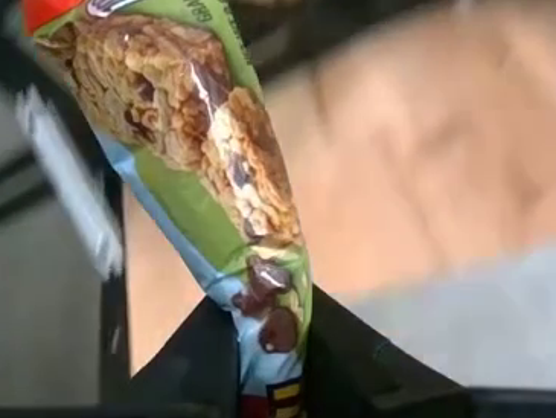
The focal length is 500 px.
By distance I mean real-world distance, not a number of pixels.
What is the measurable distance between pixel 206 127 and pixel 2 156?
1.784 feet

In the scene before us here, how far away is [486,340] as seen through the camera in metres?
0.271

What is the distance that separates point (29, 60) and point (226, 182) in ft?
1.151

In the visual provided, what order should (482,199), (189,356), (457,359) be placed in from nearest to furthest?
(189,356)
(457,359)
(482,199)

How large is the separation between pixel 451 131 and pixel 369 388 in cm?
30.1

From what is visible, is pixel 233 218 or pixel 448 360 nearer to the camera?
pixel 233 218

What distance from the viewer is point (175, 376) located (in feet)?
0.206

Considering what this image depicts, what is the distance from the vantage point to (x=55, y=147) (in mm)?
385

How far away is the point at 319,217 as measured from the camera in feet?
1.136

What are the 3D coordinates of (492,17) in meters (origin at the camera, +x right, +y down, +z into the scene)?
(0.147, -0.132, 0.366)

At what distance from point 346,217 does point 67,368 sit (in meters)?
0.243

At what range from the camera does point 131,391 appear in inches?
2.32

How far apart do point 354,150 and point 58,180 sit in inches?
9.26

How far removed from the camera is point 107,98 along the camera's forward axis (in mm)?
78

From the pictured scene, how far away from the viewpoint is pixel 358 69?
0.394 meters

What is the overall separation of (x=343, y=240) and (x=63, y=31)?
27.0cm

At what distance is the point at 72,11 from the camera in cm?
7.7

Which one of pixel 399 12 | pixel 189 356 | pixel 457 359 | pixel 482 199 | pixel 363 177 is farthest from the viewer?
pixel 399 12

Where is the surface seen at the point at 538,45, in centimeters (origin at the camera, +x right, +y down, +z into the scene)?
(16.5, -10.5, 34.2)

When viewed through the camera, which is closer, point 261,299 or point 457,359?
point 261,299

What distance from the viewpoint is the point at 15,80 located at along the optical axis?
0.359m

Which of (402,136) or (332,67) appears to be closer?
(402,136)

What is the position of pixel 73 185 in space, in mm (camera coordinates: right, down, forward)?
(-169, -20, 390)
